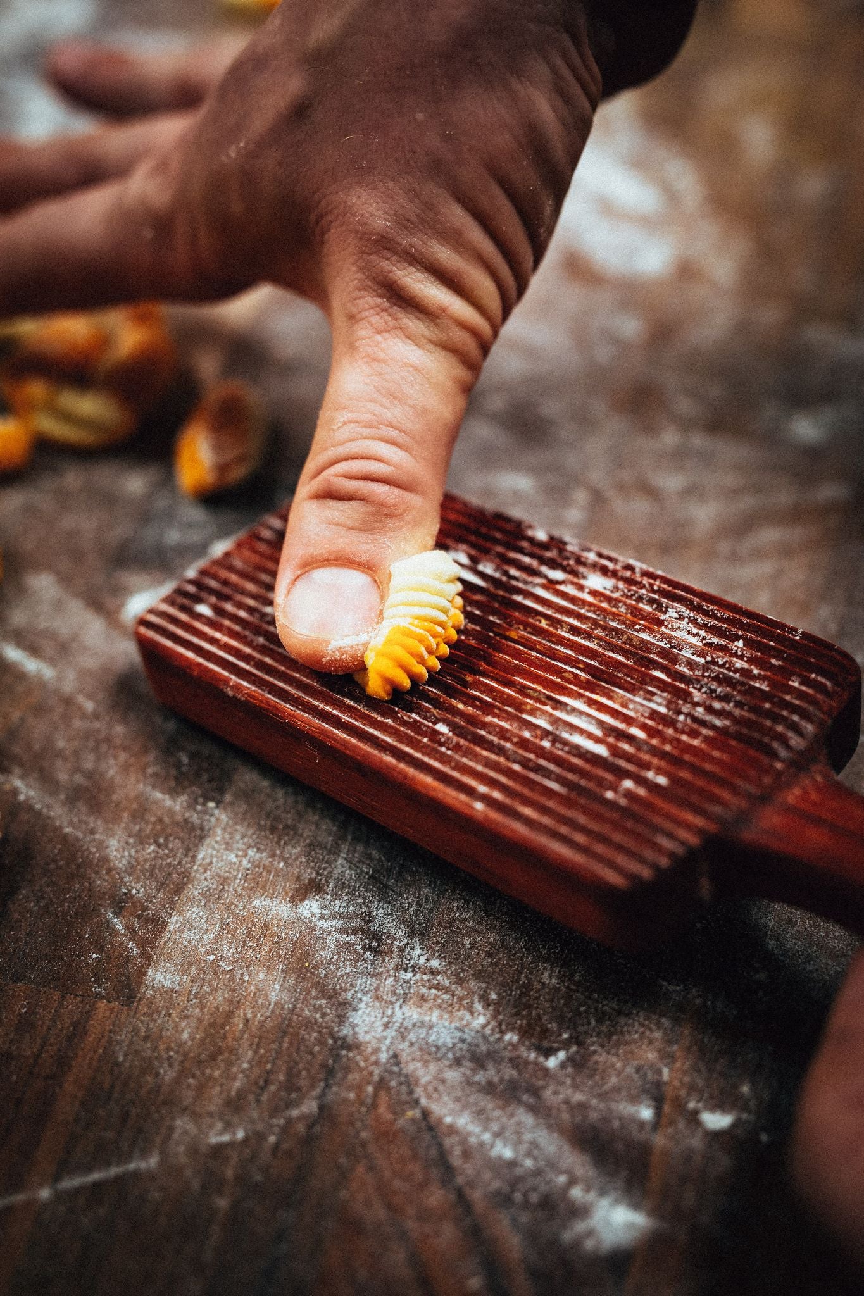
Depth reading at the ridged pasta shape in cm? 20.8 centimetres.
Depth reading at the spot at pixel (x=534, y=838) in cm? 19.3 centimetres.
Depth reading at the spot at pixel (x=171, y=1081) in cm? 19.7 centimetres.
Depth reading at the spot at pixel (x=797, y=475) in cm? 28.4 centimetres.
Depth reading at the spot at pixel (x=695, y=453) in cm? 29.0 centimetres.
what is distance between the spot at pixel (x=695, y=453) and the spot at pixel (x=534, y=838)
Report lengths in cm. 12.7 centimetres.
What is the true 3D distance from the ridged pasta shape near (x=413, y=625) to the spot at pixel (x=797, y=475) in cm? 11.5 centimetres.
